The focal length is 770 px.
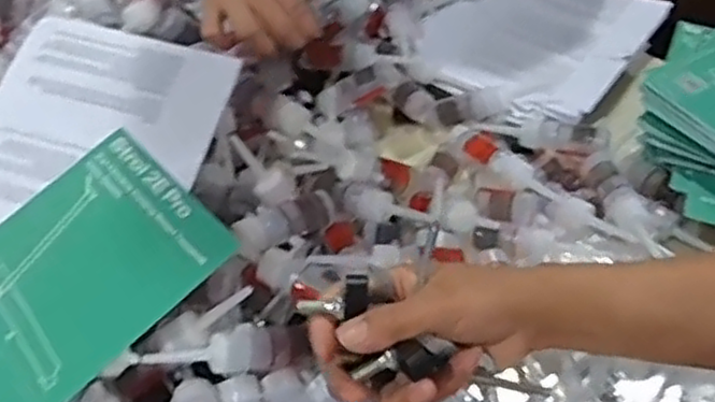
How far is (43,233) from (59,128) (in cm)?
7.1

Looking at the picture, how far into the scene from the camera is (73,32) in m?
0.530

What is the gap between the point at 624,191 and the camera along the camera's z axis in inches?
22.04

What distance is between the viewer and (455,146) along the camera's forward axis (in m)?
0.634

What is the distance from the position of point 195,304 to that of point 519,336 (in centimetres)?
20.1

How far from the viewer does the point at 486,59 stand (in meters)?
0.711

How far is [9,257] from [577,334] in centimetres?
33.7

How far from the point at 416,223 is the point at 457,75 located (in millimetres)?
202

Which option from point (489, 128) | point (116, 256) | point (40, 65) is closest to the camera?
point (116, 256)

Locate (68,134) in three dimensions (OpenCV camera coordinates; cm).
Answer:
(-18.5, -4.3, 50.1)

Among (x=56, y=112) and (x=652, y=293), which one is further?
(x=56, y=112)

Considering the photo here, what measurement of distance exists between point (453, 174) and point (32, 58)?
320 mm

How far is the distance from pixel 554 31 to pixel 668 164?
219mm

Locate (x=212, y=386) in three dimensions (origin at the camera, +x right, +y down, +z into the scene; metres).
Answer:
(-0.087, 0.111, 0.475)

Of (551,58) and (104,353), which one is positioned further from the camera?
(551,58)

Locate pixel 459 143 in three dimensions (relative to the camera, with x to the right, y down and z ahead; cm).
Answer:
(8.6, -4.8, 63.4)

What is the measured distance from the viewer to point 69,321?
452 millimetres

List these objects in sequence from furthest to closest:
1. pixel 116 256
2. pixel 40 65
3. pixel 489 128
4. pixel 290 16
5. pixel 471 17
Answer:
pixel 471 17 → pixel 489 128 → pixel 290 16 → pixel 40 65 → pixel 116 256

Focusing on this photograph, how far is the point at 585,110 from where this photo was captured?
0.644m

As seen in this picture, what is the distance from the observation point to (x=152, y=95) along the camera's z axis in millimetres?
510

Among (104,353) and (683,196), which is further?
(683,196)

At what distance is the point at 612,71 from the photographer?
685mm

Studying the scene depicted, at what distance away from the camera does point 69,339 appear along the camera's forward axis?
0.446 m
